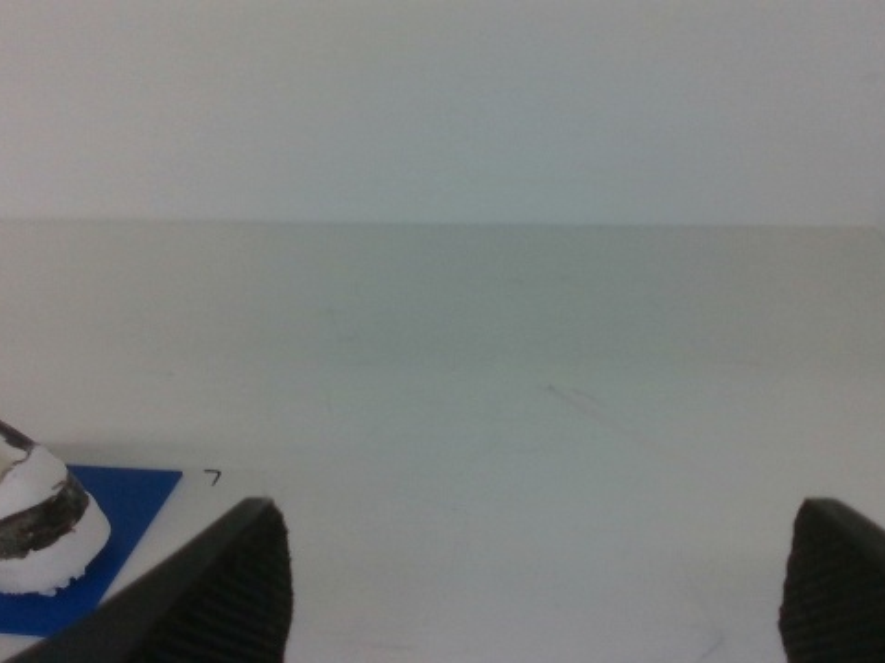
How far forward must the end effector still travel before its fingertips draw even with the shoe at (6, 522)? Answer in m. Digits only. Answer: 0.188
What is the lateral distance, with direction, from the gripper tips to the shoe at (6, 522)? Answer in m. Answer: left: 0.204
